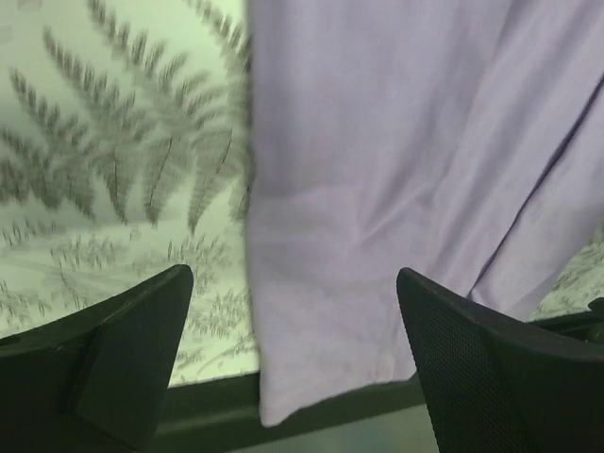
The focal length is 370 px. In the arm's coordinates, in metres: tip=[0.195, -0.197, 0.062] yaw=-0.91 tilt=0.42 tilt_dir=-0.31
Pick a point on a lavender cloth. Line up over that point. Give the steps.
Lavender cloth: pixel (413, 118)
Going straight down, the gripper lands at: (259, 212)
Gap right in the picture ≈ 0.078 m
Gap up in the picture ≈ 0.040 m
Picture right, in the arm's axes = (cos(yaw), sin(yaw)) = (cos(-0.91), sin(-0.91)) = (0.614, -0.790)
Picture up, in the arm's axes = (-sin(yaw), cos(yaw)) = (0.790, 0.614)
Move = gap right × picture right + gap up × picture up = 0.078 × (0.614, -0.790) + 0.040 × (0.790, 0.614) = (0.079, -0.037) m
Target = tip + move = (0.195, -0.197) + (0.079, -0.037) = (0.274, -0.234) m
Distance to move = √(0.079² + (-0.037)²) = 0.087 m
Lined up before moving (within 0.02 m)? 0.087 ≥ 0.02, so no
